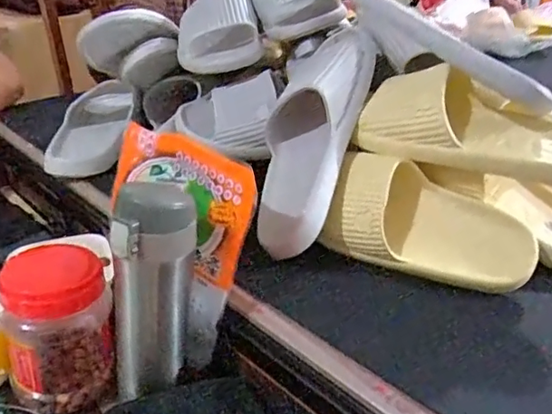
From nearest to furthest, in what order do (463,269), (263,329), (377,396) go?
(377,396), (263,329), (463,269)

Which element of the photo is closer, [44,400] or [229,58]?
[44,400]

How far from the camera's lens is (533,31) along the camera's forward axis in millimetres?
1421

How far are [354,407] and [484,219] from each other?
223 mm

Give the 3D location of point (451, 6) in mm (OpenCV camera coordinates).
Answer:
(514, -585, 1616)

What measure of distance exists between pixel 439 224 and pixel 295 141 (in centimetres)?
16.7

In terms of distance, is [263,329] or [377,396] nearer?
[377,396]

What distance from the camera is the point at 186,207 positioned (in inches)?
17.30

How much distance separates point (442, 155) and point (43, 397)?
0.431 metres

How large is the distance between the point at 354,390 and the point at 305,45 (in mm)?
458

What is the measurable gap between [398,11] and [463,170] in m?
0.175

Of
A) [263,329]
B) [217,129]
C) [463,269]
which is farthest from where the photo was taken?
[217,129]

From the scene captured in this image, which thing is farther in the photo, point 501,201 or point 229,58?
point 229,58

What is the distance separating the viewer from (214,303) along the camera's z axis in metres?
0.515

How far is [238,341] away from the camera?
51.1 cm

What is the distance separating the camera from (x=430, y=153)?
1.715 feet

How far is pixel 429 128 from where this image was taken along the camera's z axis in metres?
0.516

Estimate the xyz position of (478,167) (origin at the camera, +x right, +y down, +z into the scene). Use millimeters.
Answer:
(185, -36, 506)

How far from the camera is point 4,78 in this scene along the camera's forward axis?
905 mm

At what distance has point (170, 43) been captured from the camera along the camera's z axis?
737 millimetres

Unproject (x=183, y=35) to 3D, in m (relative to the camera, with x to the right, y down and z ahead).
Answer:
(-0.117, -0.217, 0.703)

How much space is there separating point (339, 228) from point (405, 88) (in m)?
0.152

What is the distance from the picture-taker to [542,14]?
4.805 feet
